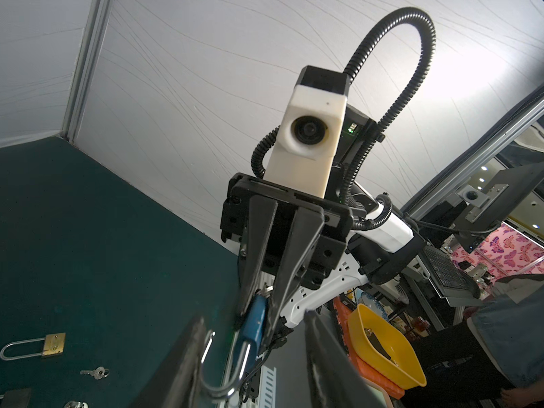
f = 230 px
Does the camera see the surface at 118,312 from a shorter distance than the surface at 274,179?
no
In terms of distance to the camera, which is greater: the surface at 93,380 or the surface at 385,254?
That would be the surface at 385,254.
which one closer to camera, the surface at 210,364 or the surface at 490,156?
That would be the surface at 210,364.
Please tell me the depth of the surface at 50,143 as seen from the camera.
61.4 cm.
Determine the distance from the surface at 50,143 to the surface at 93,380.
roughly 62.0 cm
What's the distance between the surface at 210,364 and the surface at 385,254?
My estimate is 42.5 cm.
